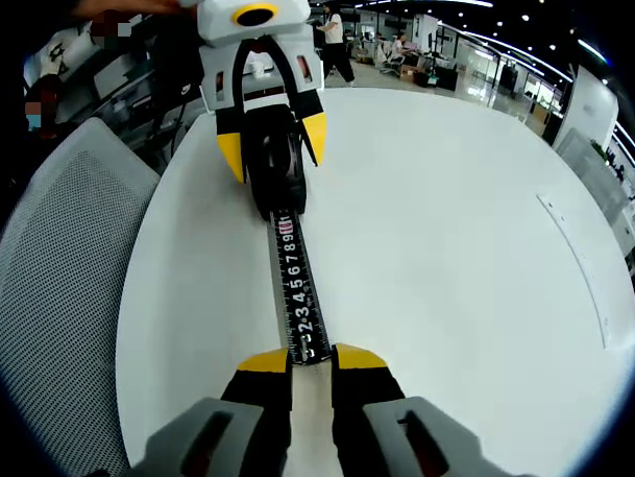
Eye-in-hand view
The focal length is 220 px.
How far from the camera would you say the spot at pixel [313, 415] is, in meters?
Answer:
Approximately 0.102 m
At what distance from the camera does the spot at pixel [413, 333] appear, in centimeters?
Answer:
Approximately 13.2 cm
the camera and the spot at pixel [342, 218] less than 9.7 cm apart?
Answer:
No
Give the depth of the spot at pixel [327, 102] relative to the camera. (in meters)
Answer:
Approximately 0.386 m
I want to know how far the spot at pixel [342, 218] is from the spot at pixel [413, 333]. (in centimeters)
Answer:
Approximately 11.3 cm
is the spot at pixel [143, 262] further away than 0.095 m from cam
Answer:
Yes
